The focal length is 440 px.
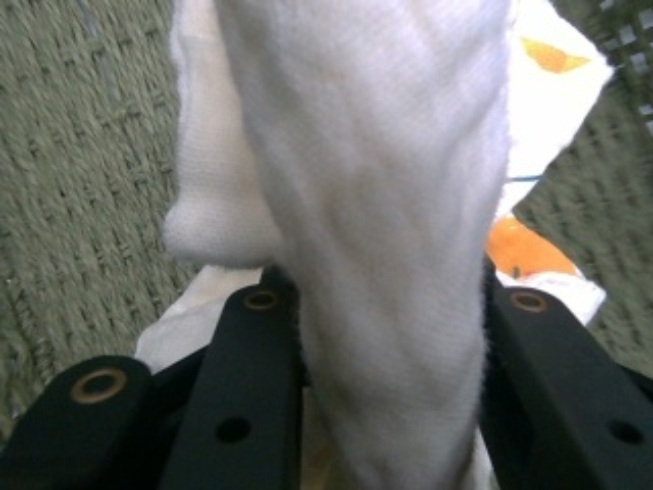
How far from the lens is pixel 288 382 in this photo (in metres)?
0.06

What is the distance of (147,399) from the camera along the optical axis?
6.2 centimetres

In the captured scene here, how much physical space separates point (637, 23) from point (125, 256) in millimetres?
212

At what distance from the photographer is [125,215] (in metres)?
0.17

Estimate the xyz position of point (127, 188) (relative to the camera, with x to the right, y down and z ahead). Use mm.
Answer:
(-75, -21, 169)

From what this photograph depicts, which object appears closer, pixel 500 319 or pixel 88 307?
pixel 500 319

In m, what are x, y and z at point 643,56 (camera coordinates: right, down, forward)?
(0.121, -0.072, 0.163)

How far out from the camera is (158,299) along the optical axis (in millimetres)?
168

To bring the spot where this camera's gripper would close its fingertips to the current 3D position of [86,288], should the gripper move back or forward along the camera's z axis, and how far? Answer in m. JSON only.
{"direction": "forward", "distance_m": 0.056}

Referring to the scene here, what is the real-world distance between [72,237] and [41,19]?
8.4 centimetres

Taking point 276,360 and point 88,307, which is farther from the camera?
point 88,307

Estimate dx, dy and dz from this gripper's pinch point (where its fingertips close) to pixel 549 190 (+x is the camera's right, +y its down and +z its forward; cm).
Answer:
(7.6, -2.4, 6.3)

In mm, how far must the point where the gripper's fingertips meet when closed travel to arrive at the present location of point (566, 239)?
103

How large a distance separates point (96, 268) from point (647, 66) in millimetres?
222

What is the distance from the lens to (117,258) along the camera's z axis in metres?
0.17

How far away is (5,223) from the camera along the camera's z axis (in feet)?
0.55

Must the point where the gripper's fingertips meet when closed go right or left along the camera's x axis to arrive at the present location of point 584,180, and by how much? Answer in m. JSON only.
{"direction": "right", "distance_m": 0.091}

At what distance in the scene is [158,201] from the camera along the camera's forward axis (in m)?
0.17

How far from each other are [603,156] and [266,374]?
173 millimetres

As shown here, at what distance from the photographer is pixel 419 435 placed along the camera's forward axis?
0.07 metres

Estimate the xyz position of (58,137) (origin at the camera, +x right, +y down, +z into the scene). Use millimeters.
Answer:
(-101, -40, 170)

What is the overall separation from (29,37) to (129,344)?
0.12 meters

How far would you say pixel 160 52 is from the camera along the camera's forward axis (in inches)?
6.76

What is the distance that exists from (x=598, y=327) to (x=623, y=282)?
2.1 cm

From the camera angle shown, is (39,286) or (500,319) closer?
(500,319)
